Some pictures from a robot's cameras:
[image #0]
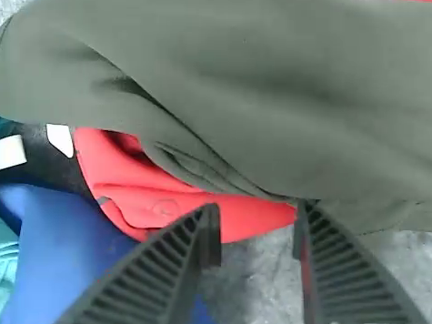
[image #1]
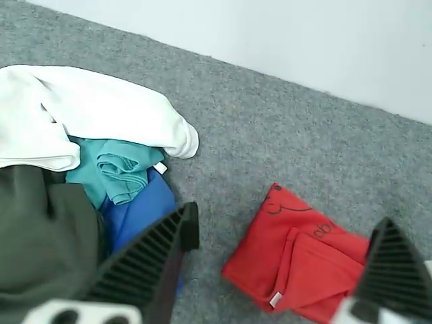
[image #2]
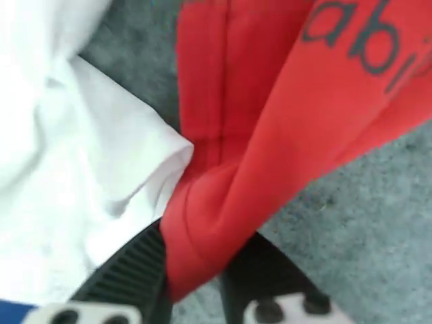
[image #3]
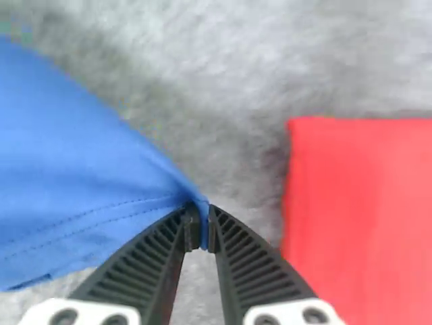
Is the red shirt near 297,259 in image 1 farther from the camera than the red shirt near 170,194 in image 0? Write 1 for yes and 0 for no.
1

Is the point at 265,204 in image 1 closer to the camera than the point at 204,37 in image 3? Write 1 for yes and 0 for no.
0

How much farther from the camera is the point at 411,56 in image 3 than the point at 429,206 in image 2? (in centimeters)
2.5

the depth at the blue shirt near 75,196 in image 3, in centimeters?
14.6

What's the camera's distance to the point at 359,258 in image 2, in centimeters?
16.4

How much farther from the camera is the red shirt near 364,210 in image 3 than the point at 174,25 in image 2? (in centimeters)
3.0

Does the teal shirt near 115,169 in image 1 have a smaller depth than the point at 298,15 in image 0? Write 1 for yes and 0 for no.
0

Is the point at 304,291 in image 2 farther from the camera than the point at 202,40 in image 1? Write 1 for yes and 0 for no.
0

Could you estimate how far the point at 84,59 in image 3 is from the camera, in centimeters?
15.5

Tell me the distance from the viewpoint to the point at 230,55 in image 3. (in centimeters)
16.4

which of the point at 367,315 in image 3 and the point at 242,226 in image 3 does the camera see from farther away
point at 367,315 in image 3

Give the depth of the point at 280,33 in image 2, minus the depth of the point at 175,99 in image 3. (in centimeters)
-4.5

